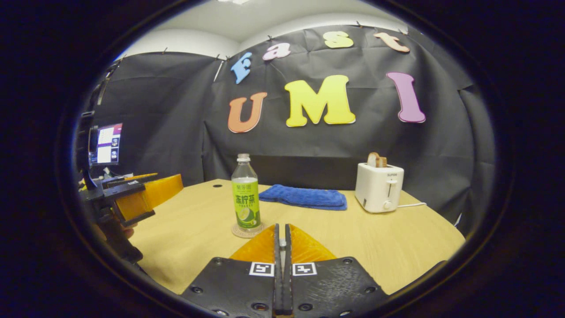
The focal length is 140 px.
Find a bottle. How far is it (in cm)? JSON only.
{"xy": [244, 177], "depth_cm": 28.3}
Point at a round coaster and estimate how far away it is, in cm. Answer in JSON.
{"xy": [240, 233], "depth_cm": 29.0}
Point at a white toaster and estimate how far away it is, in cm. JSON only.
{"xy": [379, 180], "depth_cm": 34.1}
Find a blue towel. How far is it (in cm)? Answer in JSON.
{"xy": [306, 198], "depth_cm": 50.7}
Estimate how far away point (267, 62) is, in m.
0.779
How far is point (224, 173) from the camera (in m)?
0.900
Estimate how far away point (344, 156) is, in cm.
58.6
